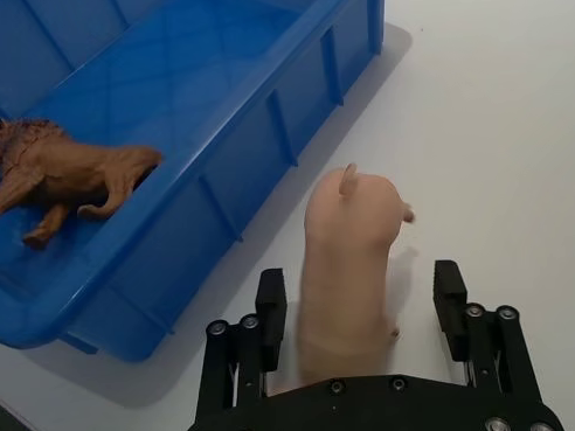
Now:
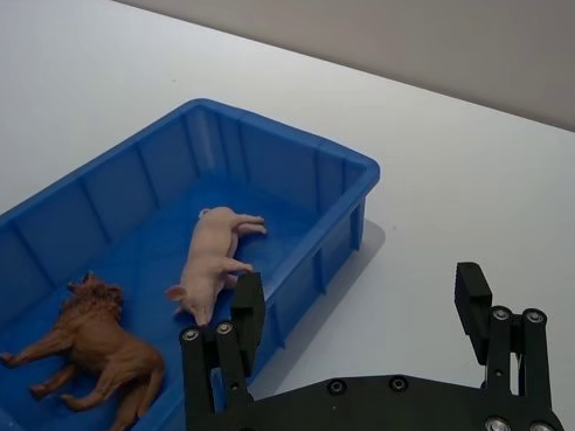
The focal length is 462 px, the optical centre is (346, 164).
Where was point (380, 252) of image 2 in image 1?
[405, 59]
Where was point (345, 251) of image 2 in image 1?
[364, 57]
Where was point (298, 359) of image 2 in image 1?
[314, 178]
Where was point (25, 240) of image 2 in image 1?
out of view
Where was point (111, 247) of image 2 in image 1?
[75, 74]
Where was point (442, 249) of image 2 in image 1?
[484, 48]
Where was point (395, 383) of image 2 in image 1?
on the gripper
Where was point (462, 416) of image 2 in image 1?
on the gripper
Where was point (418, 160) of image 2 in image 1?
out of view
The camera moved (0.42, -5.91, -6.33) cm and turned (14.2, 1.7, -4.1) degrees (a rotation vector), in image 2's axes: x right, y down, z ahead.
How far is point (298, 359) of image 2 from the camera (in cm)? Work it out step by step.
Match in image 1: (314, 178)
Lens distortion: small
With the camera's turn undone = (314, 178) rotated by (-14.2, -1.7, 4.1) degrees = (293, 293)
Disparity in y = 293 - 359 = -66 px
Pixels from centre = 293 - 164 = 129 px
Depth = (focal length * move down - pixels from centre * move ahead) / disparity = (462 * (-5.91) - 129 * (-6.33)) / (-66) = (-2730.42 - (-816.57)) / (-66) = -1913.85 / (-66) = 29.0 cm
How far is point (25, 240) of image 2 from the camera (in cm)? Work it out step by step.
Match in image 1: out of view, so can't triangulate
Estimated depth ~ 28.4 cm
